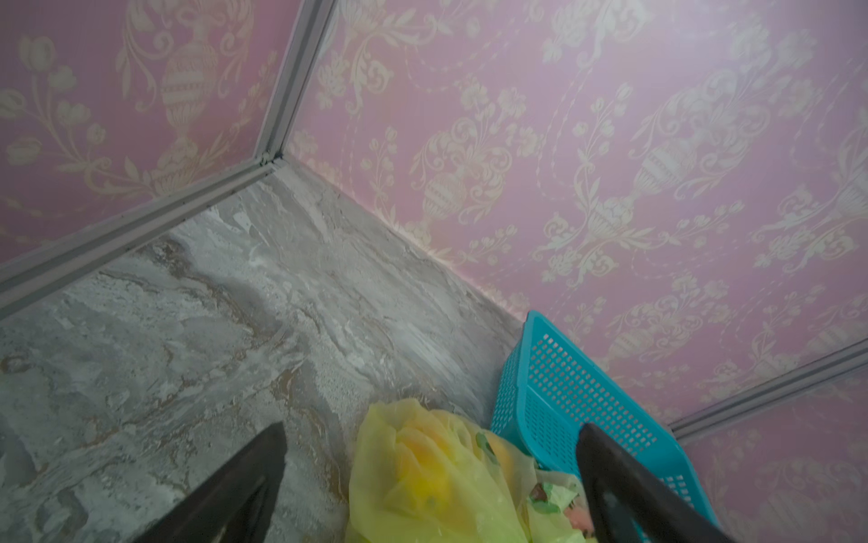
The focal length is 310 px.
how far to the plastic bag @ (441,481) from the fingertips 163 mm
